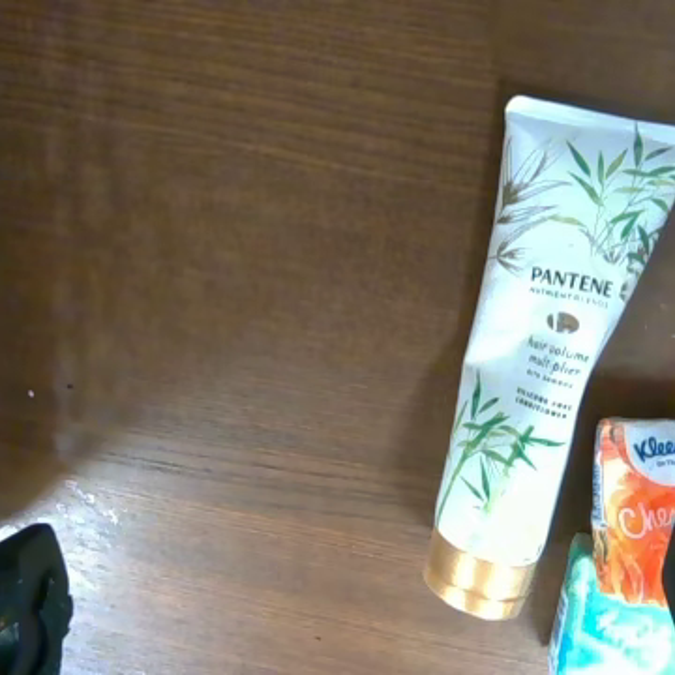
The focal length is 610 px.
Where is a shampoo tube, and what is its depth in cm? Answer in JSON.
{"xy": [555, 357], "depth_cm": 23.8}
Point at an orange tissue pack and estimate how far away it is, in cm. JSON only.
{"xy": [666, 495], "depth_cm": 25.0}
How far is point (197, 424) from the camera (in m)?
0.308
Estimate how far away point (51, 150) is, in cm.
28.2
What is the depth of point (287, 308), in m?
0.286
